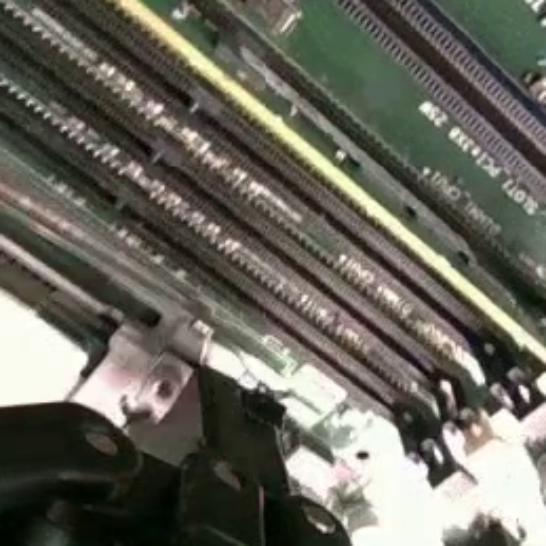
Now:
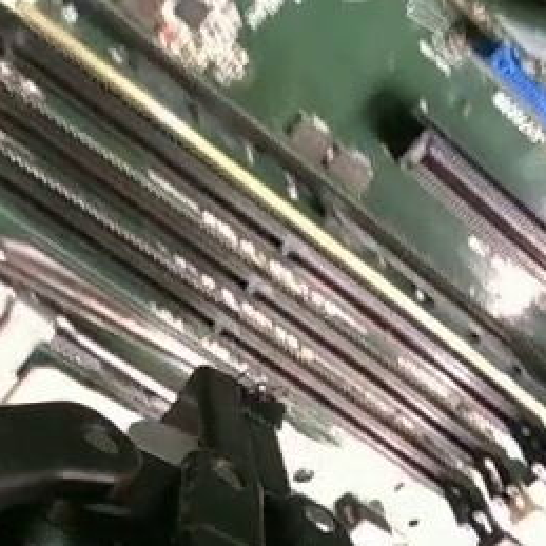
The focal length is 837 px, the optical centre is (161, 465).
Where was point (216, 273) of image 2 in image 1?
[117, 136]
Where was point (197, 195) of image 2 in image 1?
[91, 38]
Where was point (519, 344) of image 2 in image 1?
[483, 241]
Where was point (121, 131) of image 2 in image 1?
out of view
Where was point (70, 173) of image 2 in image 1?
out of view
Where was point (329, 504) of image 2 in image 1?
hidden
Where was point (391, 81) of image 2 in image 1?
out of view
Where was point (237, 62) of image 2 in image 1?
out of view
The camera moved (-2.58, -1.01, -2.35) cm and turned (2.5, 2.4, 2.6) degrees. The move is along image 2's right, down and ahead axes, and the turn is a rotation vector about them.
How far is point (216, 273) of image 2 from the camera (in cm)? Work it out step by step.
Match in image 1: (117, 136)
Lens distortion: small
Corrected for the turn = (117, 136) rotated by (-2.5, -2.4, -2.6) degrees = (69, 180)
Shift in x = 69 - 216 = -147 px
Pixels from centre = 69 - 161 = -92 px
Depth = (focal length * move right - pixels from centre * move ahead) / shift = (837 * (-2.58) - (-92) * (-2.35)) / (-147) = (-2159.46 - 216.2) / (-147) = -2375.66 / (-147) = 16.2 cm
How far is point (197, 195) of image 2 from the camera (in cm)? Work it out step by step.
Match in image 1: (91, 38)
Lens distortion: small
Corrected for the turn = (91, 38) rotated by (-2.5, -2.4, -2.6) degrees = (39, 85)
Shift in x = 39 - 197 = -158 px
Pixels from centre = 39 - 161 = -122 px
Depth = (focal length * move right - pixels from centre * move ahead) / shift = (837 * (-2.58) - (-122) * (-2.35)) / (-158) = (-2159.46 - 286.7) / (-158) = -2446.16 / (-158) = 15.5 cm
